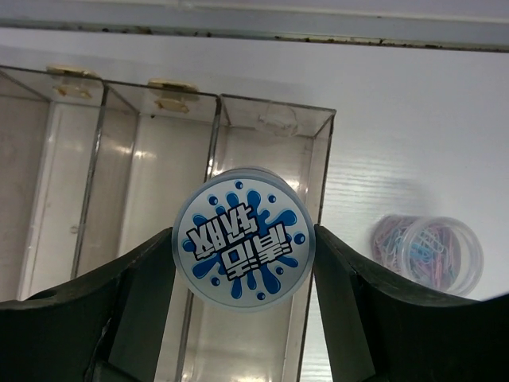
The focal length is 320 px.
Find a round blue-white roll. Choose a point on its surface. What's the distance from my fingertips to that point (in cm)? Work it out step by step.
Where the fingertips would meet: at (245, 234), depth ≈ 14.9 cm
Round blue-white roll: at (244, 236), depth ≈ 13.9 cm
Ahead = object depth - fingertip depth = 13.9 - 14.9 = -1.0 cm
Right of the fingertips ≈ 0.0 cm
Down from the fingertips ≈ 0.0 cm
Total distance = √(ahead² + right² + down²) = √((-1.0)² + 0.0² + 0.0²) = 1.0 cm
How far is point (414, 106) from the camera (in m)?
0.278
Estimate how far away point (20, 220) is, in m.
0.268
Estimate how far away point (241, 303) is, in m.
0.141
